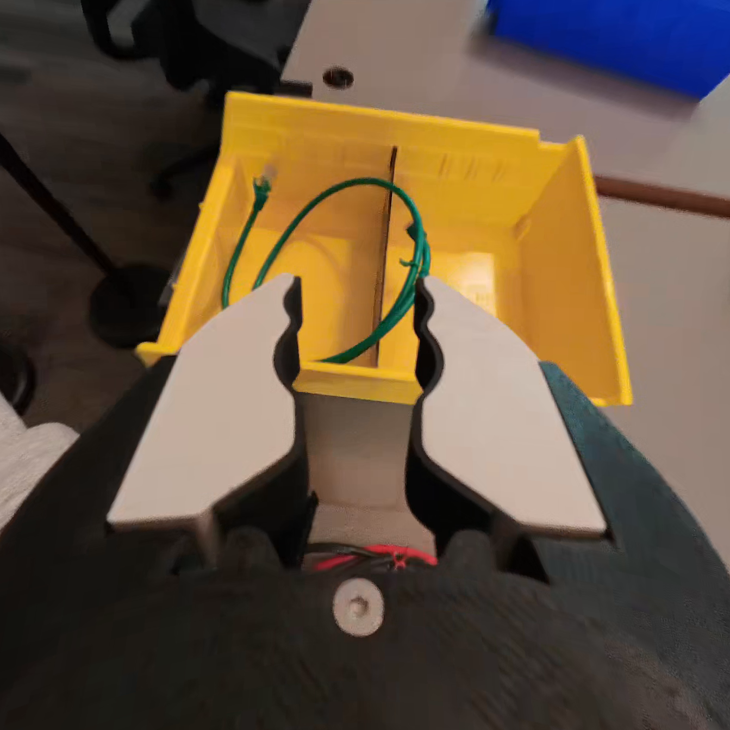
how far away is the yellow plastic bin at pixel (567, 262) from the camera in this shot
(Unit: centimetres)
around 32.5 centimetres

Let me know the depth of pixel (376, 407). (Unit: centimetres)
around 34.7 centimetres

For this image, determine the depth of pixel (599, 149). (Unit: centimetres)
around 45.2 centimetres

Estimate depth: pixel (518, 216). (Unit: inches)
around 15.6 inches

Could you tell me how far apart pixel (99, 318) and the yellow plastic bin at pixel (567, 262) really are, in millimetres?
around 1106 millimetres

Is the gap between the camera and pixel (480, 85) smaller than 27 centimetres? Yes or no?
no

